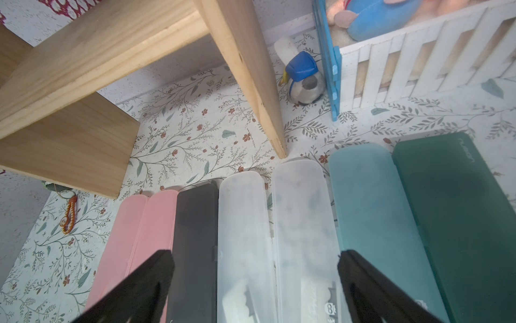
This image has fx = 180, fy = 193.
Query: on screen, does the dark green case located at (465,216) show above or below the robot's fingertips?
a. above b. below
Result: a
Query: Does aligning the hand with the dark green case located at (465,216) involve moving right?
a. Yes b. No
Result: a
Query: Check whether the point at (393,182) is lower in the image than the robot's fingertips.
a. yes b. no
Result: b
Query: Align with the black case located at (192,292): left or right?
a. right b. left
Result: b
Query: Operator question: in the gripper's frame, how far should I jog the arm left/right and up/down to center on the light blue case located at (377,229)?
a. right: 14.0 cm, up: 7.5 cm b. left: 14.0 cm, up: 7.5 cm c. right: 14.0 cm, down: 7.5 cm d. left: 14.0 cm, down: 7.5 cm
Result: c
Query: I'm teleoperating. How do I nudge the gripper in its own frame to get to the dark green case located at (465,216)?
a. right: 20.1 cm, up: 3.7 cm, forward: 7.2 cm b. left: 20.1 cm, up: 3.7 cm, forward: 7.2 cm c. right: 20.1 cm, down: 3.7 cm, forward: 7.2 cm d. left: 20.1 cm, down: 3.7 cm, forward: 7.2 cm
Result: c
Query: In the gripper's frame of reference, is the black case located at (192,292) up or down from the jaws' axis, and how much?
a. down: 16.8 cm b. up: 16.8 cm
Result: a
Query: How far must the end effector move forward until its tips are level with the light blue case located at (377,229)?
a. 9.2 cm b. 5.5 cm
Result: a
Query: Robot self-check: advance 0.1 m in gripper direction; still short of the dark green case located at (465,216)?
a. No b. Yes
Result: a
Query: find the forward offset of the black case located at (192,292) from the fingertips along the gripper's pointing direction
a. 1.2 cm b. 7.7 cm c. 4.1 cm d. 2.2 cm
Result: b
